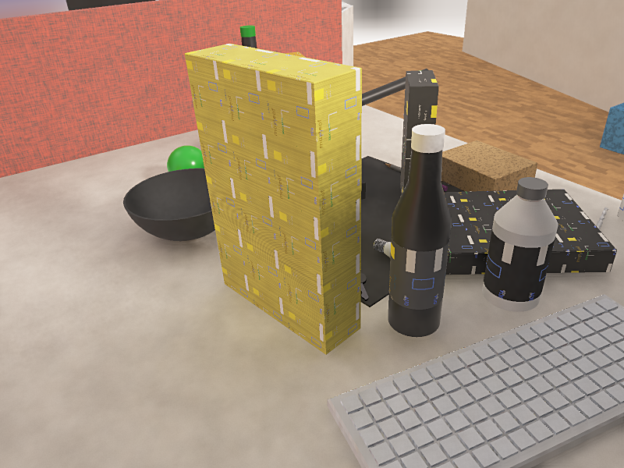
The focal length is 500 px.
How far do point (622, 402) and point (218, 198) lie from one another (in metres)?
0.451

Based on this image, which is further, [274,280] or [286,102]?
[274,280]

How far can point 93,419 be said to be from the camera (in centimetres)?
48.6

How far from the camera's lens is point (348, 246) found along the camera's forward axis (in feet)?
1.643

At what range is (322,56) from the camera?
50.40 inches

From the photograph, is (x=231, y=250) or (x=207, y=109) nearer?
(x=207, y=109)

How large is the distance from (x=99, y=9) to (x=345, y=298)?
79.8 cm

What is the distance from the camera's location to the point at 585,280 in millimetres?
632

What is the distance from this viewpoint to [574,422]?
0.438 m

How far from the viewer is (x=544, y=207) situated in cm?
53.7

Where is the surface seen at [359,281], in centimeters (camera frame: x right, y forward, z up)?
(5.2, 53.9, -5.1)

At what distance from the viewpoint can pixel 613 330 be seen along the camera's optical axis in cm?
53.5

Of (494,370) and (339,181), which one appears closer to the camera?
(339,181)

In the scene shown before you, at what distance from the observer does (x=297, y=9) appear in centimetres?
118.9

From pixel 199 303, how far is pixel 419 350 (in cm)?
27.4

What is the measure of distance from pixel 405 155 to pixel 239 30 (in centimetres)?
58.7

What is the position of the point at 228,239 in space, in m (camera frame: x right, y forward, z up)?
(-0.101, 0.602, -0.007)

